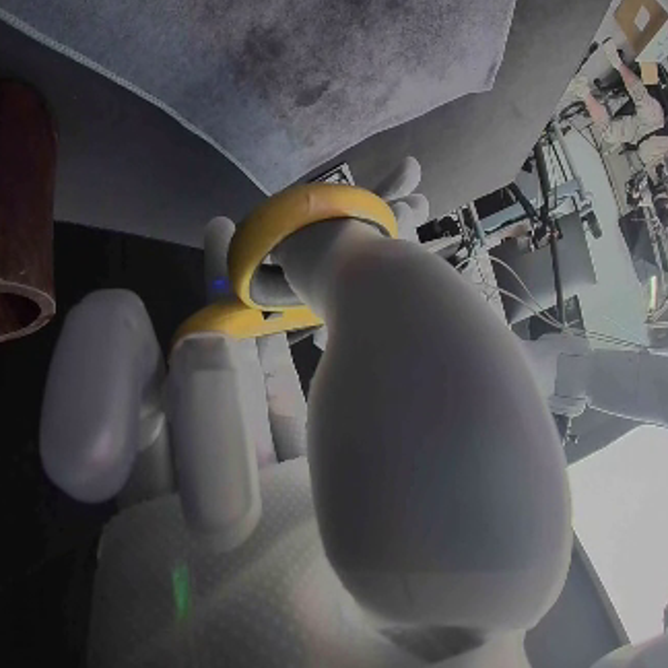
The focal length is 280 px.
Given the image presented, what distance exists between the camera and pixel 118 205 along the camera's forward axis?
223 mm

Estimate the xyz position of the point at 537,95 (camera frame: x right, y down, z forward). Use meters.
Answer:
(0.299, -0.274, 0.282)

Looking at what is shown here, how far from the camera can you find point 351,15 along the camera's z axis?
148mm

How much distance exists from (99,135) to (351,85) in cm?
21.7

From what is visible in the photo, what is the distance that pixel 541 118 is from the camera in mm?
339

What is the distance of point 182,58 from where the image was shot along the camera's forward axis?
0.13 m

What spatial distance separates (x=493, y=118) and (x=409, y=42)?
0.23 metres

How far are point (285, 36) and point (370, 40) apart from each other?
7.1 centimetres

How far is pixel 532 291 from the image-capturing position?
1.17 metres

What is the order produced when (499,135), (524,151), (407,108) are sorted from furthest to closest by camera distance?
(524,151), (499,135), (407,108)

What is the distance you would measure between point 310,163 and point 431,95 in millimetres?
155

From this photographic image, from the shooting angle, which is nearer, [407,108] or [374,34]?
[374,34]

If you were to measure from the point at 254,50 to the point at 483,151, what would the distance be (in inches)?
16.54

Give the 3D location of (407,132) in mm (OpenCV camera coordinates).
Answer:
(94, -204, 310)

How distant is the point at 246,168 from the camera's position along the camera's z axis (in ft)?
0.89

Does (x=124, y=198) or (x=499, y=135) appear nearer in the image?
(x=124, y=198)

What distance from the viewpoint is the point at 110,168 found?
17.8 cm

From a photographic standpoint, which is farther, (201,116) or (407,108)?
(407,108)

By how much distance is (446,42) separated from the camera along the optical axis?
18.7 cm

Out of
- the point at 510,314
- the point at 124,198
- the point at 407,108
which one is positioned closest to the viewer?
the point at 124,198

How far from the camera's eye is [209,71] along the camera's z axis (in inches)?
5.88

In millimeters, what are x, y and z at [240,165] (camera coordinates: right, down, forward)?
(-99, -142, 262)

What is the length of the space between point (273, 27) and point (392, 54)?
0.11 m
